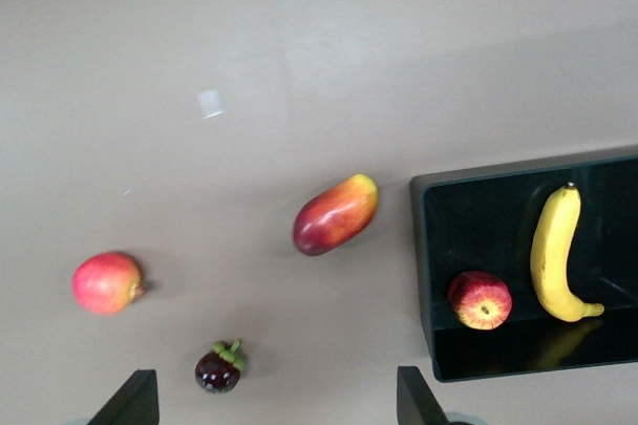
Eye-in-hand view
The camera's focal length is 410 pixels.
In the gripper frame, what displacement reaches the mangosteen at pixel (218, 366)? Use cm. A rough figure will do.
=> In the end effector's own frame, reaching the mangosteen at pixel (218, 366) takes a move of 11 centimetres left, 16 centimetres down and 36 centimetres forward.
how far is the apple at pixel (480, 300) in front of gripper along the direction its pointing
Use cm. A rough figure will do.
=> Still 32 centimetres.
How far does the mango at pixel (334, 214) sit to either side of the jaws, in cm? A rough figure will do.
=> Maybe 4 centimetres right.
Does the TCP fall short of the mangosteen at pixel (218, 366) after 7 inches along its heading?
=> yes
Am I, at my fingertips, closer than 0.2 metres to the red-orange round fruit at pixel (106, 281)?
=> no
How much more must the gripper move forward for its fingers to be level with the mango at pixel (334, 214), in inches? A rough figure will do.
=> 12 inches along the approach axis.
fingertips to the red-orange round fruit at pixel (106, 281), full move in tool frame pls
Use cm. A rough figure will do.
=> Shift 23 centimetres left, 4 centimetres down and 33 centimetres forward.
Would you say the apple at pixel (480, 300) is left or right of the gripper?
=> Right for the apple at pixel (480, 300).
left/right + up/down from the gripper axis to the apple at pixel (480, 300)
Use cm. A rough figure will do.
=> The in-plane displacement from the gripper axis to the apple at pixel (480, 300) amounts to 22 centimetres right and 6 centimetres down.
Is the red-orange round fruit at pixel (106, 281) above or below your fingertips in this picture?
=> The red-orange round fruit at pixel (106, 281) appears above the fingertips in the picture.
